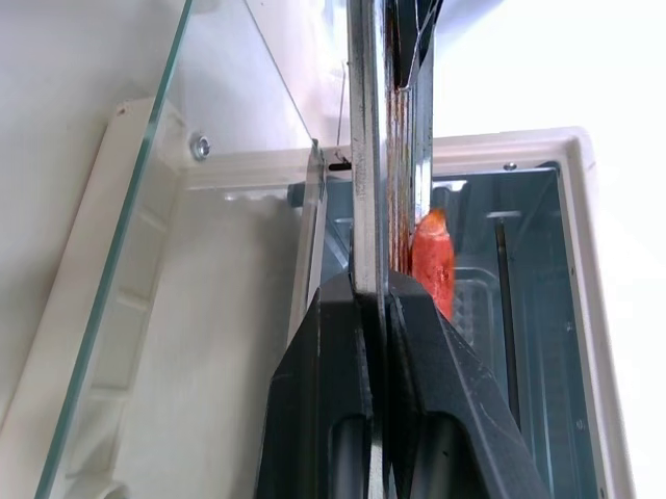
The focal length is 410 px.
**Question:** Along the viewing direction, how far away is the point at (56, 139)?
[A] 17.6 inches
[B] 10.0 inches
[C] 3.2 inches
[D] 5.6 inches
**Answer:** [D]

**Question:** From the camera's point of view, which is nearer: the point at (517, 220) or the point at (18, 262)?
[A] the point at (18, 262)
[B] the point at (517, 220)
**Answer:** [A]

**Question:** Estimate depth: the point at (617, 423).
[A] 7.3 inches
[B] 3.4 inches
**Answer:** [A]

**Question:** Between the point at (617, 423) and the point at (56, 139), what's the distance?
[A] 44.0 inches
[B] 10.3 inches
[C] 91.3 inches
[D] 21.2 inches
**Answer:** [B]

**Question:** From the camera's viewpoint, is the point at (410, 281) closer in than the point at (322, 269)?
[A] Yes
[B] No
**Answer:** [A]

